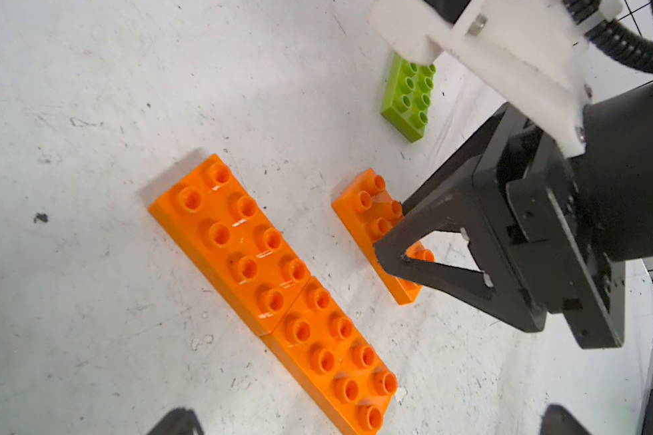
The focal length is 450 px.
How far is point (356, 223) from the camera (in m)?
0.23
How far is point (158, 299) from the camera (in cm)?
15.5
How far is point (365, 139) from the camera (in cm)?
26.1
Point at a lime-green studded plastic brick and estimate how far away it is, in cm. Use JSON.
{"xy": [409, 89], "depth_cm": 28.6}
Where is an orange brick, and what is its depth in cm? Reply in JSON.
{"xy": [316, 342], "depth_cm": 18.2}
